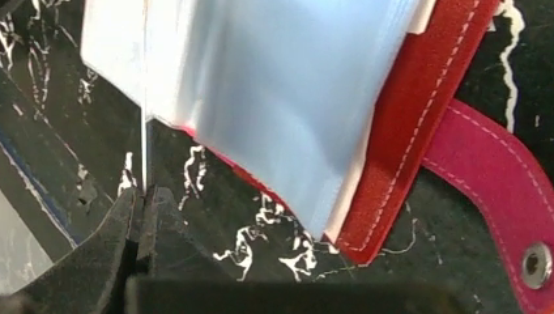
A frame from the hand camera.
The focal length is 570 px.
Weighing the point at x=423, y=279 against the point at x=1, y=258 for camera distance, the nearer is the point at x=423, y=279.
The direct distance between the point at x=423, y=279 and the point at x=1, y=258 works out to 438 millimetres.
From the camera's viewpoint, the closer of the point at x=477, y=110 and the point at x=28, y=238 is the point at x=477, y=110.
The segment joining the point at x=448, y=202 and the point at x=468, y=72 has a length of 37 millimetres.
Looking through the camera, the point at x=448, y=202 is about 166 millimetres away.
